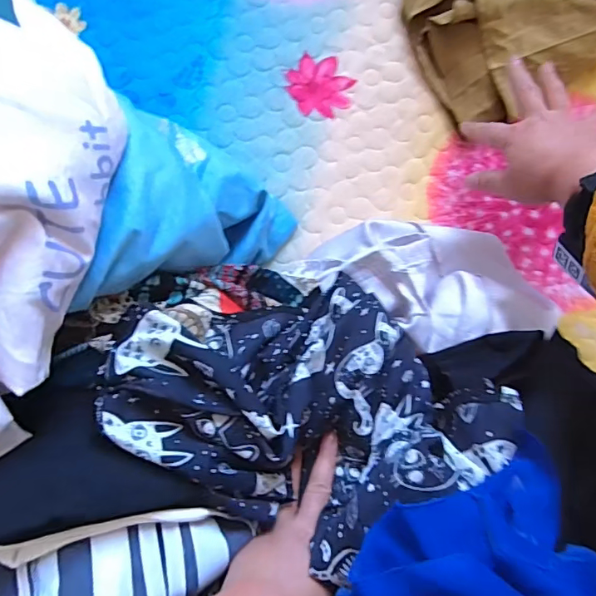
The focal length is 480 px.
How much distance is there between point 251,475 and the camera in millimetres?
380

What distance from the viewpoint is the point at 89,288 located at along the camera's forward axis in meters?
0.38

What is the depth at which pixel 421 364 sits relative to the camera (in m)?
0.43

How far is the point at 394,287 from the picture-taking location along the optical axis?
1.490 feet

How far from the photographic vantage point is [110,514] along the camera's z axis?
0.35 meters

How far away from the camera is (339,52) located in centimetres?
51.7

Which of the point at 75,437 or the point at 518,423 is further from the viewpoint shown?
the point at 75,437

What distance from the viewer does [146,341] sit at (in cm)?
37.8

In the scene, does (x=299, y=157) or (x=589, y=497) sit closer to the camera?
(x=589, y=497)

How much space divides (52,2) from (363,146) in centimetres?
35.4

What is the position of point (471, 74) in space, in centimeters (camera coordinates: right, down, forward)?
(18.6, -23.7, 48.1)

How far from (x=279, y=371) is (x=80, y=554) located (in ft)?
0.60

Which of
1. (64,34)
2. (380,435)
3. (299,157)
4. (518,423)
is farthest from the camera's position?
(299,157)

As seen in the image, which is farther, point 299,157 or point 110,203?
point 299,157

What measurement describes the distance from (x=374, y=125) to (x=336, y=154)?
5.2 cm

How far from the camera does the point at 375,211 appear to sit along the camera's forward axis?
520 millimetres

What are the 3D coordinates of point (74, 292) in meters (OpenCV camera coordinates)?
(-0.156, -0.005, 0.370)

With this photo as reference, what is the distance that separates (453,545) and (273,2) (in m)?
0.54

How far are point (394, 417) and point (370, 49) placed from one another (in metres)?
0.39

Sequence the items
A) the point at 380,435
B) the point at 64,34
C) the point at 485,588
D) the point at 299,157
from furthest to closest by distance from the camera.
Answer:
the point at 299,157, the point at 380,435, the point at 64,34, the point at 485,588

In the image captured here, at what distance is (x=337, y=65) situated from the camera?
20.42 inches

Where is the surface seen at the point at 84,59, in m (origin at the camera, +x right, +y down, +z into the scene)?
(-0.145, -0.167, 0.356)

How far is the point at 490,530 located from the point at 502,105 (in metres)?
0.41
